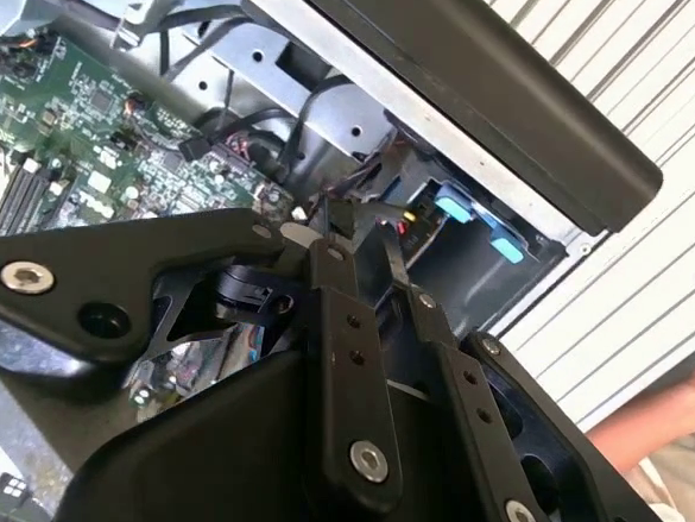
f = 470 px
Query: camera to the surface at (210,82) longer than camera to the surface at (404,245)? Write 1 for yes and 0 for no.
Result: 1
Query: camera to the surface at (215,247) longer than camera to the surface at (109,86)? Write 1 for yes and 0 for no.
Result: 0
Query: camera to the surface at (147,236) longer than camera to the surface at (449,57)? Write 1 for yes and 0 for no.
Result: 0
